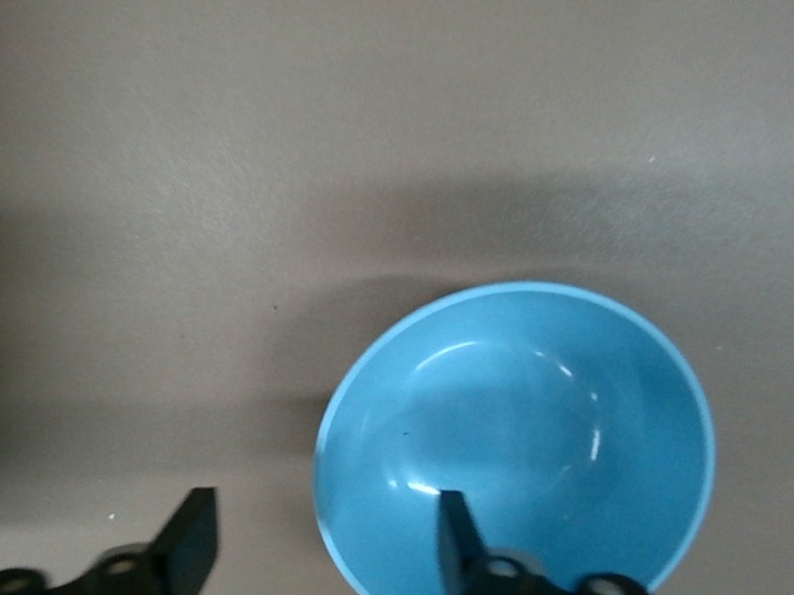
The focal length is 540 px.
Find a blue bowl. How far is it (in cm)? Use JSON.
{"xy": [535, 398], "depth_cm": 21.5}
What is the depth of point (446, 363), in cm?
21.3
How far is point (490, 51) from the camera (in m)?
0.196
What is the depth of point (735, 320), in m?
0.217
